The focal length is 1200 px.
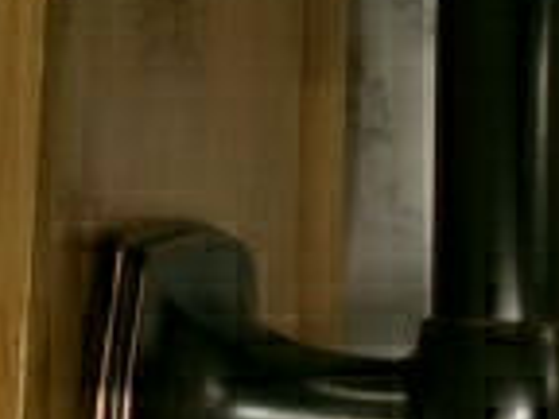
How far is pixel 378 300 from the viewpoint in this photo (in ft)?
0.829

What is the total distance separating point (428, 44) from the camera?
24.8 cm

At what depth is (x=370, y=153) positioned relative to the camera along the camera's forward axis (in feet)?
0.828

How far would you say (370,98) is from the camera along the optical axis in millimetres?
252
